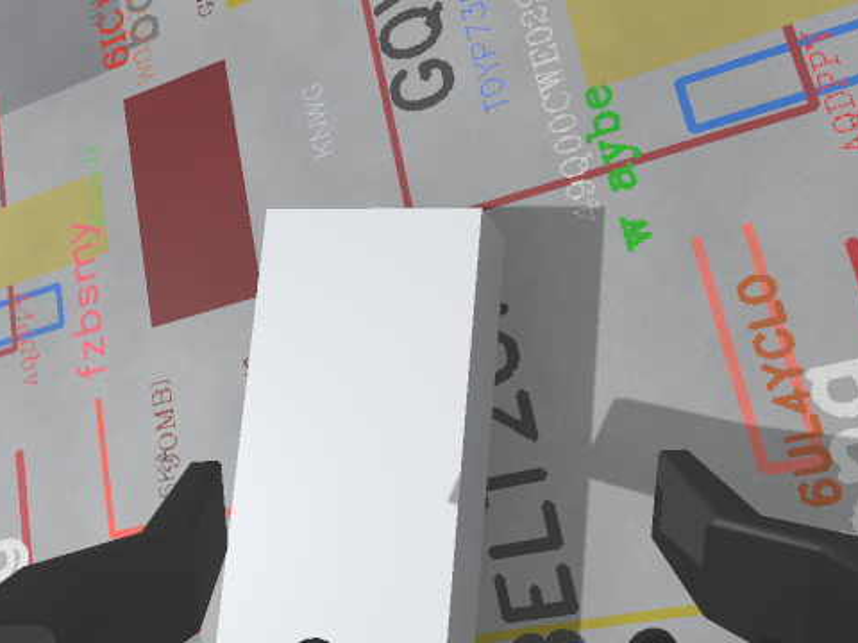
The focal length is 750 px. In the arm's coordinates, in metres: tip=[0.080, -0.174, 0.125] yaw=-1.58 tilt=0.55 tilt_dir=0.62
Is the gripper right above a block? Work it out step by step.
Block: pixel (365, 429)
Going straight down, the gripper lands at: (502, 483)
Gap right in the image ≈ -0.023 m
Gap up in the image ≈ 0.013 m
Image right, in the arm's axes = (cos(yaw), sin(yaw)) = (cos(-1.58), sin(-1.58)) = (-0.009, -1.000)
Image up, in the arm's axes = (-sin(yaw), cos(yaw)) = (1.000, -0.009)
Move = gap right × image right + gap up × image up = -0.023 × (-0.009, -1.000) + 0.013 × (1.000, -0.009) = (0.013, 0.023) m
New position = tip + move = (0.080, -0.174) + (0.013, 0.023) = (0.093, -0.151) m
Length of the move = √(0.013² + 0.023²) = 0.026 m
Lined up (within 0.02 m)? 0.026 ≥ 0.02, so no
